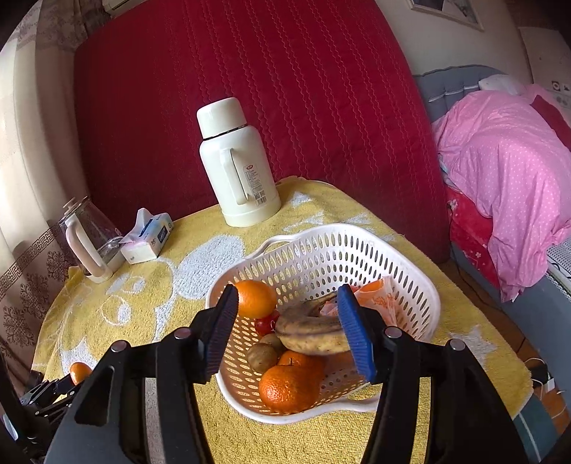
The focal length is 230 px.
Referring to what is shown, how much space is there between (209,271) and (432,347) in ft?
1.07

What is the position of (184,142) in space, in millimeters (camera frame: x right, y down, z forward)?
(-438, -389, 857)

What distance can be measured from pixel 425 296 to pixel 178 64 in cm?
117.5

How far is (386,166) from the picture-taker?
912mm

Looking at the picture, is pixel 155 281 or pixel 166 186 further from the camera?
pixel 166 186

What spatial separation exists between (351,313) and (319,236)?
15.3cm

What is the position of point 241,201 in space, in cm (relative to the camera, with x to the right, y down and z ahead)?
(-7.8, -5.3, 39.2)

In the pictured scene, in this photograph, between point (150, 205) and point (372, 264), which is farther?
point (150, 205)

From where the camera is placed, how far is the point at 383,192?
946 millimetres

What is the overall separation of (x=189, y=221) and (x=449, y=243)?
4.178 feet

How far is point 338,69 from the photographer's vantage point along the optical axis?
805 millimetres

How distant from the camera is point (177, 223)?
538 millimetres

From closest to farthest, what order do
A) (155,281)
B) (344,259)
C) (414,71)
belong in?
(344,259)
(155,281)
(414,71)

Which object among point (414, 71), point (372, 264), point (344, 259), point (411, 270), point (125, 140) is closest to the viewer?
point (411, 270)

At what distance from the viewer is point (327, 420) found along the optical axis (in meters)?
0.13

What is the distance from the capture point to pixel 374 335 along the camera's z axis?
0.07m

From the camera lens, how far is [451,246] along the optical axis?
1020mm

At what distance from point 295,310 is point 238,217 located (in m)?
0.28

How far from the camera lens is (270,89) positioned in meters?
0.82

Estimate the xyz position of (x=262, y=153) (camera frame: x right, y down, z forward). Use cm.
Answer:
(-4.4, -15.0, 41.6)

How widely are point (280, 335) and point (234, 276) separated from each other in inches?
3.24

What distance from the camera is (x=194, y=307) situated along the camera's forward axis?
28.6 cm
